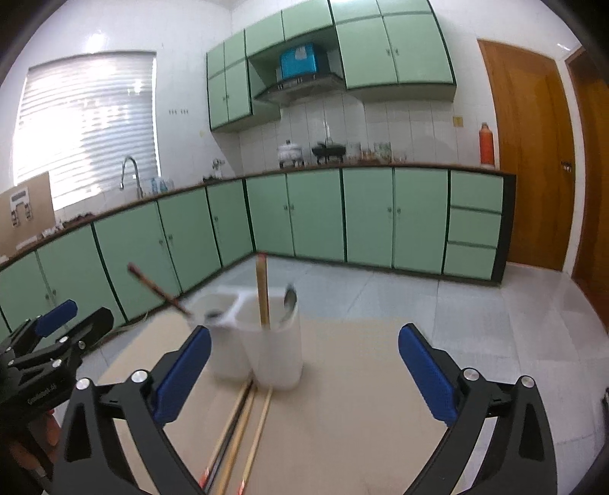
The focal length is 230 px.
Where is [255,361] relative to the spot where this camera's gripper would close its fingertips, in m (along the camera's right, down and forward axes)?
(-0.063, 0.092, 0.140)

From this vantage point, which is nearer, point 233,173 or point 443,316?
point 443,316

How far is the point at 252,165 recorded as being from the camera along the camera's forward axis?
255.3 centimetres

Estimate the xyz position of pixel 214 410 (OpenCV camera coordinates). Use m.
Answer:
(-0.122, 0.204, 0.251)

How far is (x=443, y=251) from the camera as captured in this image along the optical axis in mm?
1339

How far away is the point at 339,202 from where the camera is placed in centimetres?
161.5

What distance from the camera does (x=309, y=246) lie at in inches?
74.79

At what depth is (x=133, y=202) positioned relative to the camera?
1.153m

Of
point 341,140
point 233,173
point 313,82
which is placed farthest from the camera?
point 233,173

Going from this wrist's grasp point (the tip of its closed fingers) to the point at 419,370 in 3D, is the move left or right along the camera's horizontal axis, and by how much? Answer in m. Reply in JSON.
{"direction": "right", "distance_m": 0.046}

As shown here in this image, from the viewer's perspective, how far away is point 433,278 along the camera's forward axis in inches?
57.47

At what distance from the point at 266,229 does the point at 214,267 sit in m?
0.574

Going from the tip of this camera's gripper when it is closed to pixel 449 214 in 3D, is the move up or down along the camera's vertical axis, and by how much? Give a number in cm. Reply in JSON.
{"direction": "up", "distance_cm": 31.3}

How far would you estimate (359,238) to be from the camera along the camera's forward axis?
5.375 feet

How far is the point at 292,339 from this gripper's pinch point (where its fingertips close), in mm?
137

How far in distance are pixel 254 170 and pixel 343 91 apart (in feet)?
4.467

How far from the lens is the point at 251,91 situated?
1715 millimetres

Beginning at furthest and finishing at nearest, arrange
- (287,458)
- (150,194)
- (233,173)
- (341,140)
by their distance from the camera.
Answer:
(233,173) → (341,140) → (150,194) → (287,458)

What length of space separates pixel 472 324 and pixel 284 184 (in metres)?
1.631

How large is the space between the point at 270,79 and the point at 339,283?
83.29 inches

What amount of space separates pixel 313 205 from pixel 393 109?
1111 mm

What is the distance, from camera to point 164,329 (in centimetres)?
42.5

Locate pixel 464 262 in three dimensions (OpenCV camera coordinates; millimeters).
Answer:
(1055, 18, 1282)

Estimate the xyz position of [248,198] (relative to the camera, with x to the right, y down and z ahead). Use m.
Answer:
(-0.512, -0.550, 2.039)

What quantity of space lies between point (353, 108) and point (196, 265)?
1879 mm

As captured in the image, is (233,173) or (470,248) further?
(233,173)

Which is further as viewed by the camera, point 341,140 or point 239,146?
point 239,146
